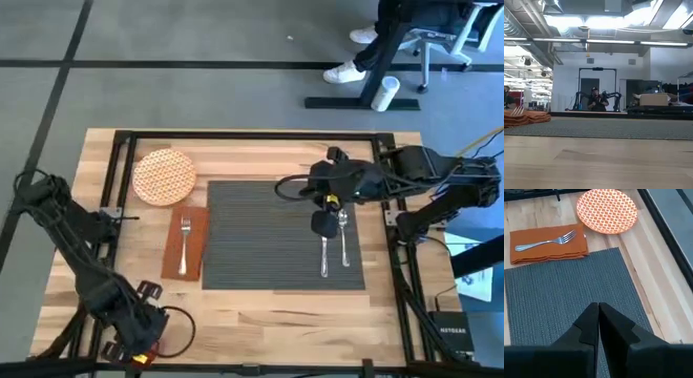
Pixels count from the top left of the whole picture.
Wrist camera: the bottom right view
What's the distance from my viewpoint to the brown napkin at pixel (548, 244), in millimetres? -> Approx. 525mm
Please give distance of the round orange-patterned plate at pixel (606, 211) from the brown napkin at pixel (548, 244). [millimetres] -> Approx. 243mm
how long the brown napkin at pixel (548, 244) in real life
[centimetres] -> Approx. 23.1cm
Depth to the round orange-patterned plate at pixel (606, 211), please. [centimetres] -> Approx. 59.7cm
